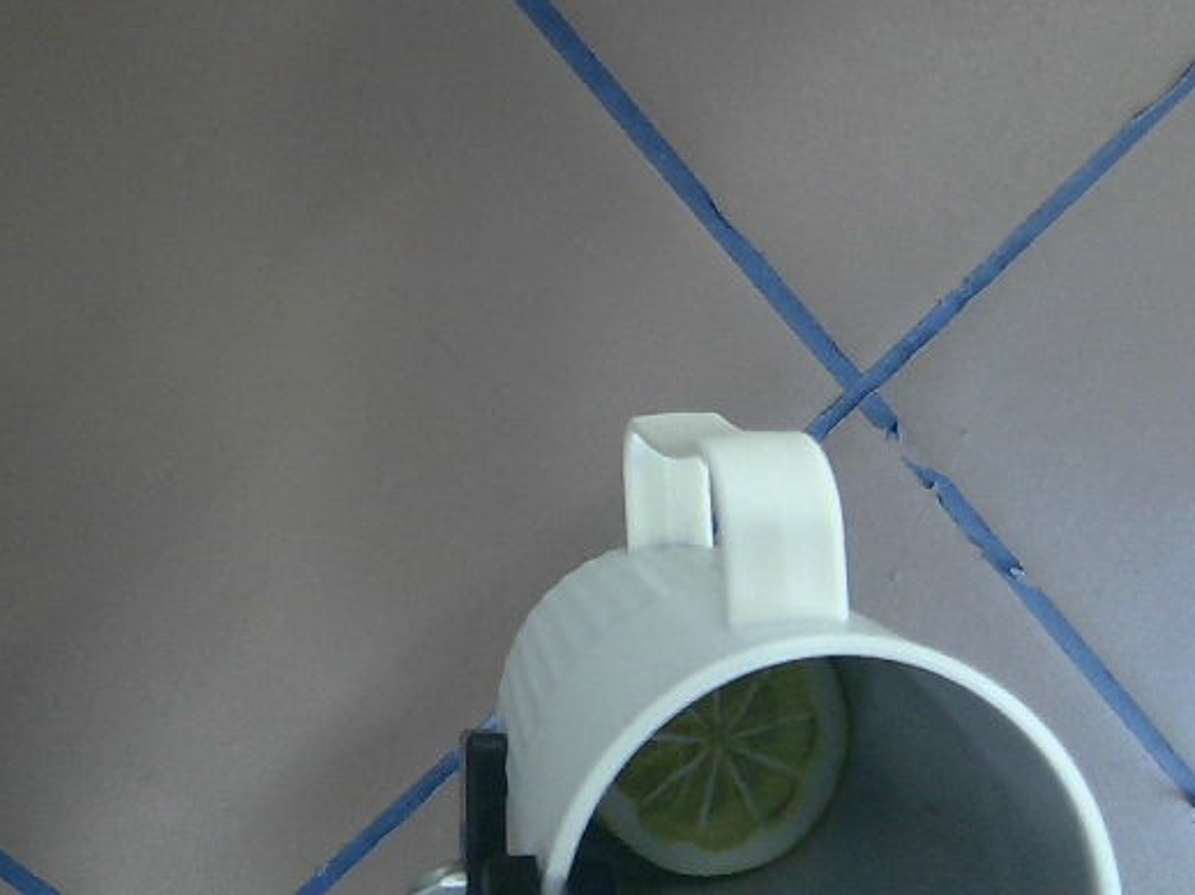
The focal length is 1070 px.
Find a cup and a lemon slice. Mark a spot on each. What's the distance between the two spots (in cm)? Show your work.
Cup: pixel (750, 711), depth: about 20.7 cm
Lemon slice: pixel (739, 778), depth: about 21.1 cm
Gap in the image plane: about 1.4 cm
Depth gap = 21.1 - 20.7 = 0.4 cm
Total distance = sqrt(gap in the image plane^2 + depth gap^2) = sqrt(1.4^2 + 0.4^2) = 1.5 cm
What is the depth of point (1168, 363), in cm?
47.7
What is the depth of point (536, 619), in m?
0.208
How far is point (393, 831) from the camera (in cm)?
46.9
